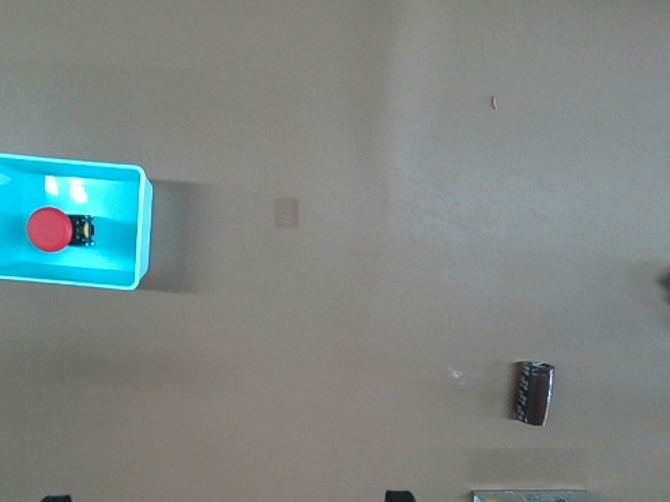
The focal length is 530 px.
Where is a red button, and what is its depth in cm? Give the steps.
Pixel: (51, 231)
Edge pixels: (34, 213), (65, 245)
Size in the image = √((65 − 34)² + (245 − 213)²) = 45 px
True size ≈ 3.7 cm
Distance from the camera = focal length × true size / size in the image = 530 × 3.7 / 45 = 43.6 cm
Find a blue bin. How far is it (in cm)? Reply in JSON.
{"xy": [18, 185], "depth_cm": 51.2}
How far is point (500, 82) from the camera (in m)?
0.51
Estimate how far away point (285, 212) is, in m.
0.53
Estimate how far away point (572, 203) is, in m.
0.53
